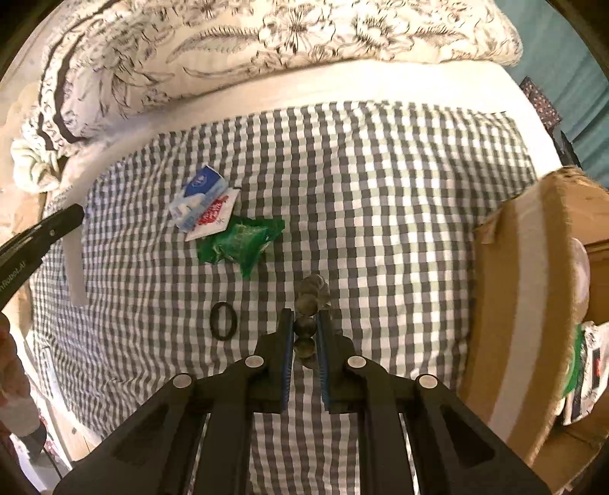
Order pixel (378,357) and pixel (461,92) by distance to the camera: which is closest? pixel (378,357)
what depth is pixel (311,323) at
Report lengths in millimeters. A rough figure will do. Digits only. 118
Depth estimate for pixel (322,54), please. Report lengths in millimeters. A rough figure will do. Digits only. 243
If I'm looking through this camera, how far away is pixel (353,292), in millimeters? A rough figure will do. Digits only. 217
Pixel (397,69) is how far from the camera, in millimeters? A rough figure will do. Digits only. 262
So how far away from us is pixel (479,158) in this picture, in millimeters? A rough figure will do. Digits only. 207
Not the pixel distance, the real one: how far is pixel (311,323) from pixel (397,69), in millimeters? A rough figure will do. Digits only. 386
